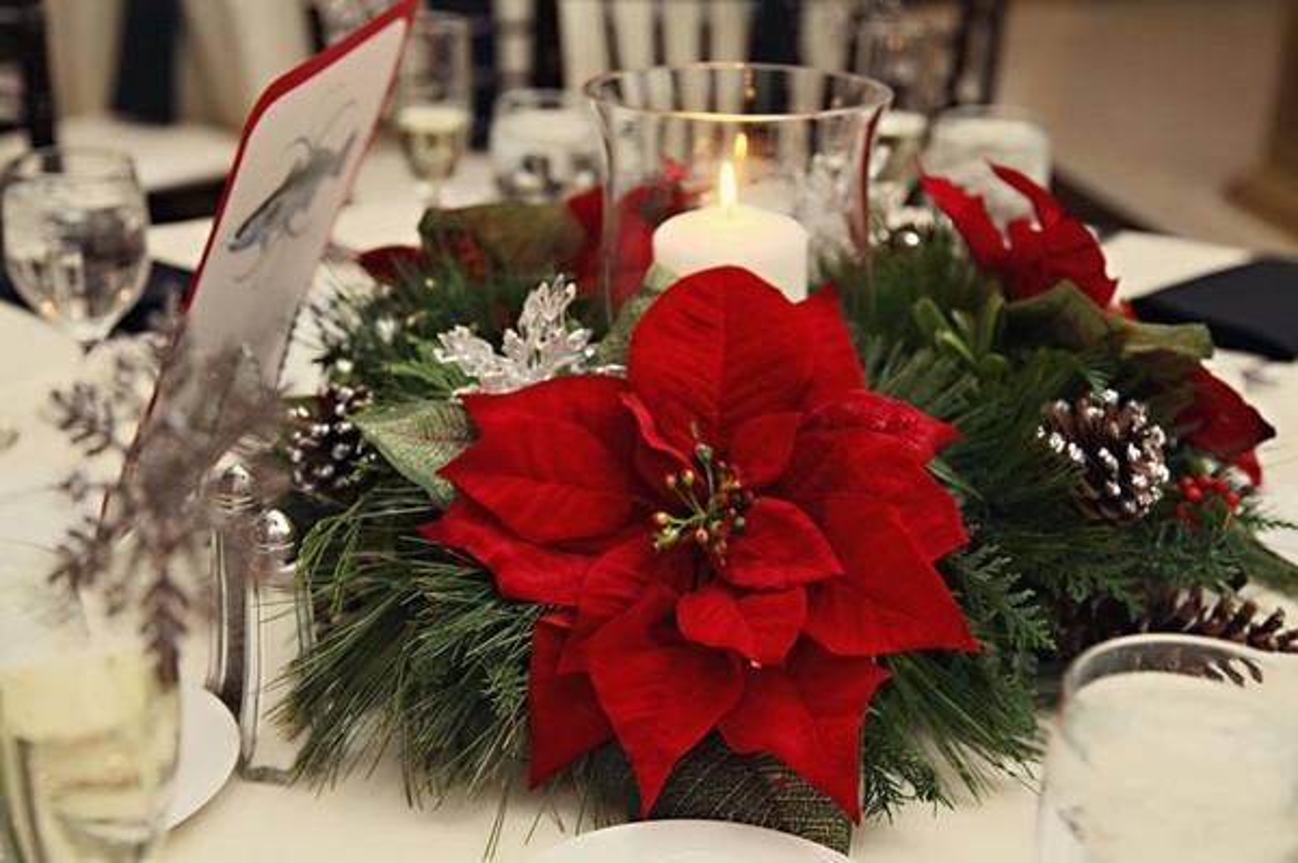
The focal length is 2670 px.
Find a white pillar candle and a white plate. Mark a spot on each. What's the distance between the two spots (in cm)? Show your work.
White pillar candle: at (736, 241), depth ≈ 133.6 cm
White plate: at (202, 751), depth ≈ 116.8 cm
Gap in the image plane ≈ 33.5 cm
Depth gap = 133.6 - 116.8 = 16.8 cm
Straight-line distance = sqrt(gap in the image plane^2 + depth gap^2) = sqrt(33.5^2 + 16.8^2) = 37.5 cm
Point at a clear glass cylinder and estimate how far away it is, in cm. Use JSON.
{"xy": [747, 143], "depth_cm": 136.9}
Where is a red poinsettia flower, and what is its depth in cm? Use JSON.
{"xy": [714, 537], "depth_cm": 116.1}
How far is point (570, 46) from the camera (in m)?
2.968
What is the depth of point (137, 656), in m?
0.953
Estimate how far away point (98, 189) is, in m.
1.655
